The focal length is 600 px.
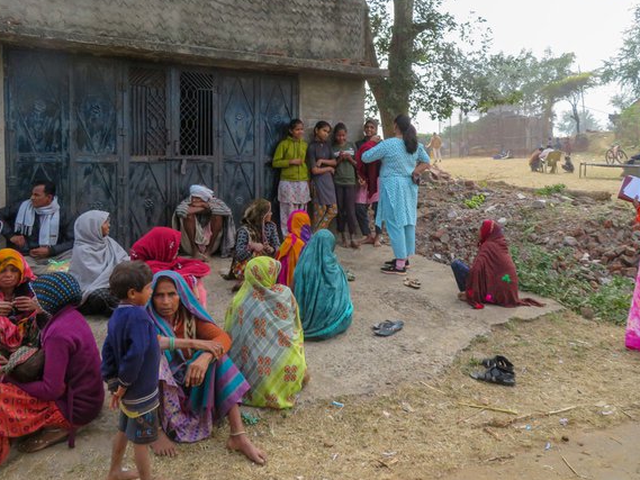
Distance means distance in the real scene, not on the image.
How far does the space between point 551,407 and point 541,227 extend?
541 cm

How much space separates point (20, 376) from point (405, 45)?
33.0ft

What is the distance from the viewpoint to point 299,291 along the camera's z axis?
5.01m

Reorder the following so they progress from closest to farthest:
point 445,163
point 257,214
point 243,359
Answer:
point 243,359, point 257,214, point 445,163

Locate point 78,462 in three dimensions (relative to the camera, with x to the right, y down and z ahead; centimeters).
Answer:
(-125, 115, 322)

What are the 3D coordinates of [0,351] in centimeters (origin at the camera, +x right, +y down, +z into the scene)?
(-181, 63, 351)

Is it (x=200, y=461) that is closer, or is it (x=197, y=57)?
(x=200, y=461)

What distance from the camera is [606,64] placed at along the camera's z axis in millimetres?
38800

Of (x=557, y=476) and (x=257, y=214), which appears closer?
(x=557, y=476)

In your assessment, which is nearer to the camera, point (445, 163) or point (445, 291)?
point (445, 291)

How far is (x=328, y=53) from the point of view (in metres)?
8.12

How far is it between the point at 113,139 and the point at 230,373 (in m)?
4.26

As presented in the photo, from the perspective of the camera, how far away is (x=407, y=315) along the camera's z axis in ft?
18.7

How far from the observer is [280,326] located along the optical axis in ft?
12.7

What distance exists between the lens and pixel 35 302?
3.45 metres

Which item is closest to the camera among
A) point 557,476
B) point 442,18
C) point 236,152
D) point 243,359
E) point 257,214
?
point 557,476

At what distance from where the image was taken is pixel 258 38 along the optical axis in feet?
24.5

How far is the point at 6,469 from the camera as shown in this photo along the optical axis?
3.19m

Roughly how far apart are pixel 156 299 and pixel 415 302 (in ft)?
11.1

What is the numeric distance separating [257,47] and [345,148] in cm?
179

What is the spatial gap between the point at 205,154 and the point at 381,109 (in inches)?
215

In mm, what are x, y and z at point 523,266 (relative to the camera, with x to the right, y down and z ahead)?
(2509, 331, 7259)

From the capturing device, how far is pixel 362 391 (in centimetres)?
413
